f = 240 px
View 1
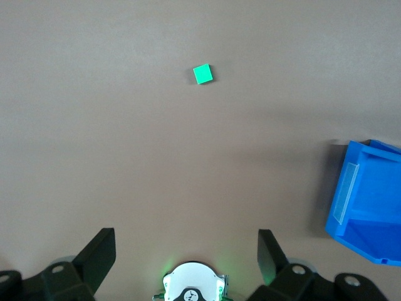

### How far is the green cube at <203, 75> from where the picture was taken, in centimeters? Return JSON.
{"result_cm": 54.2}

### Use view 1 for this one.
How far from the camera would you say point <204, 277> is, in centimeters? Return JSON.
{"result_cm": 71.0}

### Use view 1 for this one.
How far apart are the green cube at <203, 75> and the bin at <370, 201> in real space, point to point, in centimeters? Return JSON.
{"result_cm": 52.9}

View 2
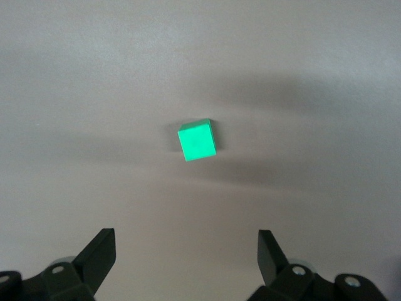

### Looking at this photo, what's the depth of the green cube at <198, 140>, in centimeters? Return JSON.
{"result_cm": 25.5}

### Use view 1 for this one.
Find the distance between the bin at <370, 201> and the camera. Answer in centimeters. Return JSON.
{"result_cm": 62.0}

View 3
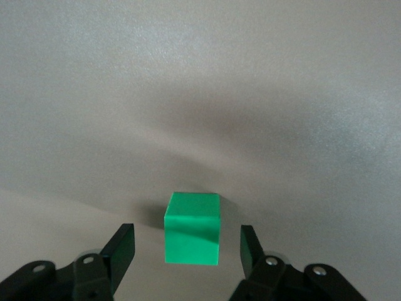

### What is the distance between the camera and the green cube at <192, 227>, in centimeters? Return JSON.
{"result_cm": 13.8}

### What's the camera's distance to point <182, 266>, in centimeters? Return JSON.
{"result_cm": 18.9}

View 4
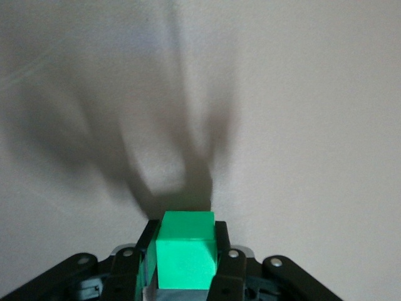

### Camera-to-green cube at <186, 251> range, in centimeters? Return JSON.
{"result_cm": 13.3}

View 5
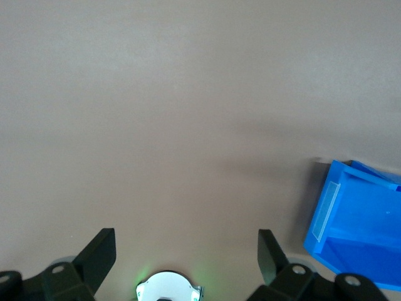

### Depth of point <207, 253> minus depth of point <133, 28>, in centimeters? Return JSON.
{"result_cm": 14.4}

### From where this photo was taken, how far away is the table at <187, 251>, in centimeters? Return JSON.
{"result_cm": 67.8}

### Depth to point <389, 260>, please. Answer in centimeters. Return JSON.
{"result_cm": 60.9}

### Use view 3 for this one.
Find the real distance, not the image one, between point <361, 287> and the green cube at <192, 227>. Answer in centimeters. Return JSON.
{"result_cm": 14.9}

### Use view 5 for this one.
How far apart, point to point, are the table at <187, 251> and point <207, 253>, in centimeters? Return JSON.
{"result_cm": 5.8}

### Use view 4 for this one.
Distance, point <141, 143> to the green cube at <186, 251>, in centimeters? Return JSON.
{"result_cm": 7.1}

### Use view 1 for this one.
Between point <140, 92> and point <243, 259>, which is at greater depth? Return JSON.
{"result": "point <243, 259>"}

